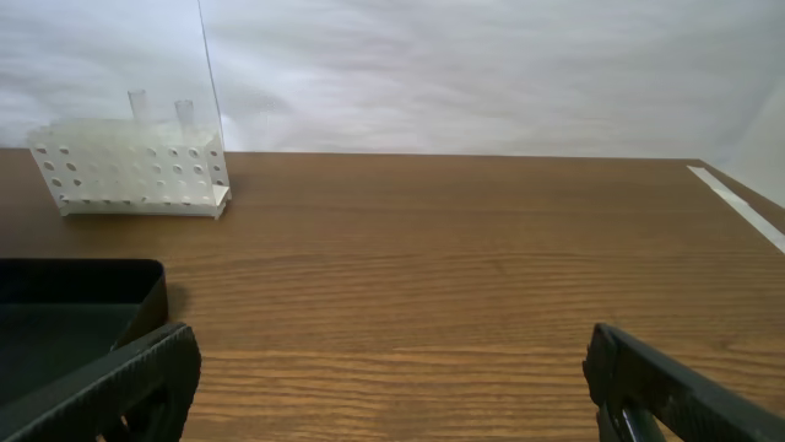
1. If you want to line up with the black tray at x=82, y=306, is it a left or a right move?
Left!
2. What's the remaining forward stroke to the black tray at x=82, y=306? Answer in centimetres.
14.9 centimeters or so.
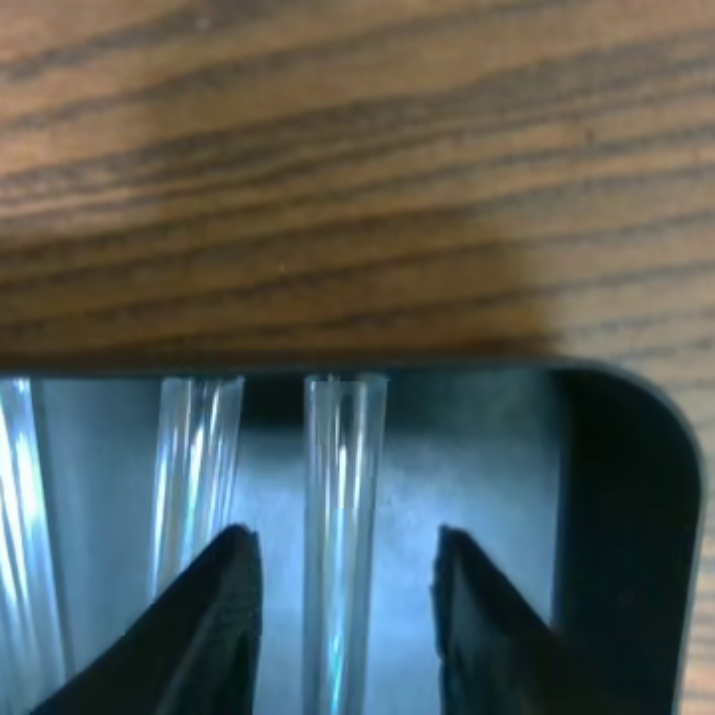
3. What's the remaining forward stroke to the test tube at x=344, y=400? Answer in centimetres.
5.0 centimeters or so.
